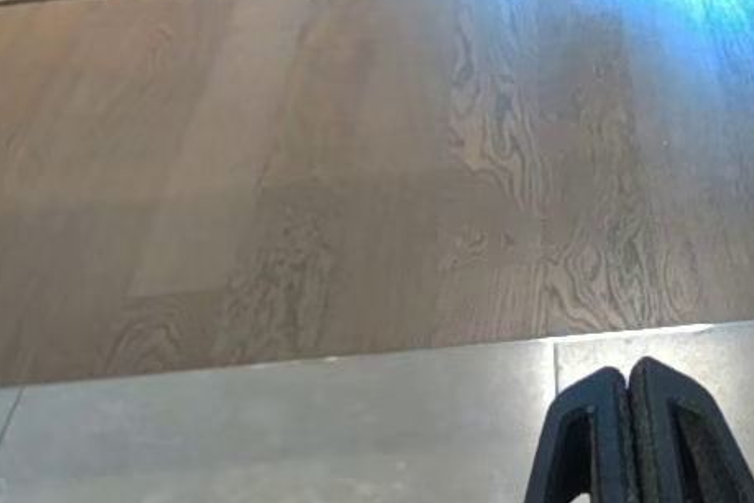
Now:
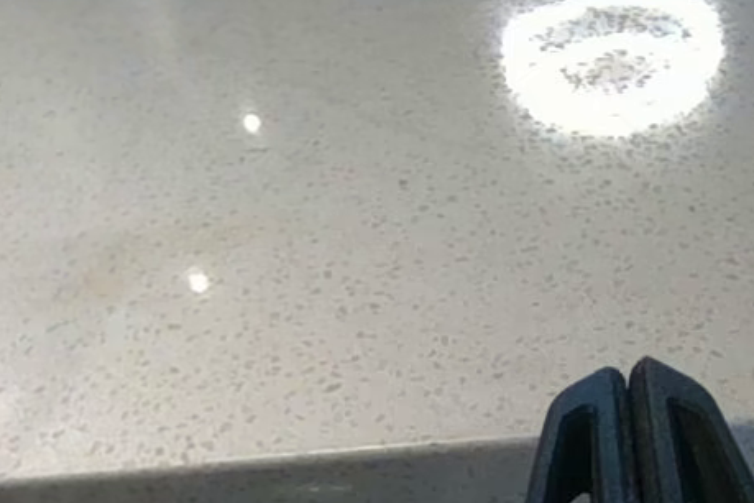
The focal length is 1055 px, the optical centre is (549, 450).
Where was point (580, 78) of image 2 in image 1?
out of view
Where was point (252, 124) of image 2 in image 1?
out of view
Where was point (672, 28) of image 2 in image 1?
out of view
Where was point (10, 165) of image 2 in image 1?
out of view
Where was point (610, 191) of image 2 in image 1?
out of view
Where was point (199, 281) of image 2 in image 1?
out of view
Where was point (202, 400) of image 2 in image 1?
out of view
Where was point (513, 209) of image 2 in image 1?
out of view
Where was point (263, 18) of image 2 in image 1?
out of view
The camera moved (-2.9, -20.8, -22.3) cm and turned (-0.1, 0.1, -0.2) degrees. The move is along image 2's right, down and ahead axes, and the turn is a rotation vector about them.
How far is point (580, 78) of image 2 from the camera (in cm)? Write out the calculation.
Same point in image 1: out of view, so can't triangulate
Depth by eye ≈ 47.7 cm
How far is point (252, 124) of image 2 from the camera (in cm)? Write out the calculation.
Same point in image 1: out of view, so can't triangulate
Depth by eye ≈ 48.0 cm
